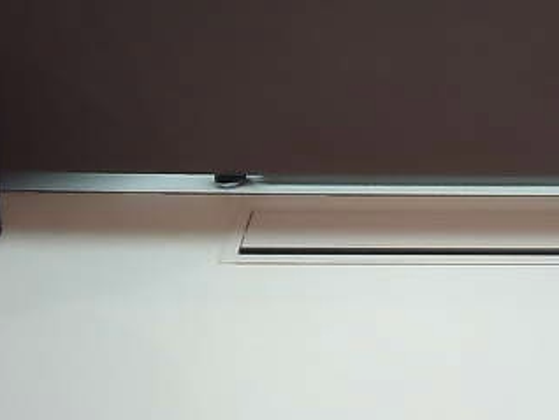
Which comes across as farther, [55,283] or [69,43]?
[69,43]

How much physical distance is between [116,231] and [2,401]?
248 mm

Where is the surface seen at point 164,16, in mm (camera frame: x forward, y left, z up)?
(690, 91, 156)

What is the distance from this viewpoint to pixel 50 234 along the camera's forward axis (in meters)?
0.674

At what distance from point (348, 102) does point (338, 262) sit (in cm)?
16.6

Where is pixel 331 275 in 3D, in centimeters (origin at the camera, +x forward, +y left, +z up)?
(58.3, -3.7, -4.7)

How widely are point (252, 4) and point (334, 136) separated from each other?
5.06 inches

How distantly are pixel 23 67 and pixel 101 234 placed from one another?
6.40 inches

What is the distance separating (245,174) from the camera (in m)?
0.758

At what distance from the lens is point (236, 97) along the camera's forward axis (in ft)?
2.337

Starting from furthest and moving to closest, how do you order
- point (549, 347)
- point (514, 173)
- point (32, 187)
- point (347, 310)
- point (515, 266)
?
point (32, 187), point (514, 173), point (515, 266), point (347, 310), point (549, 347)

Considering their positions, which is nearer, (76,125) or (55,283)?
(55,283)

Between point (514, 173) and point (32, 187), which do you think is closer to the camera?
point (514, 173)

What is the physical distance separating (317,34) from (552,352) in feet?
1.128

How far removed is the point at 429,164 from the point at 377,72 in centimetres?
9.6

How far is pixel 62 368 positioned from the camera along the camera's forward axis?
1.560 feet

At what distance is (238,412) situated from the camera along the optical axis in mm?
424

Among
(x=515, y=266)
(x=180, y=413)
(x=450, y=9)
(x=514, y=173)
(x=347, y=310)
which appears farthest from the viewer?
(x=514, y=173)

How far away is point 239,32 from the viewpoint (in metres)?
0.688

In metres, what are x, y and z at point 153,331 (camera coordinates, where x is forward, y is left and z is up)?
(0.512, 0.078, -0.077)

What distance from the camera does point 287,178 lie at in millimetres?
749

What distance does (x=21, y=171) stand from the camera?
0.764 m

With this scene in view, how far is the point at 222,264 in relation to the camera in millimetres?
608
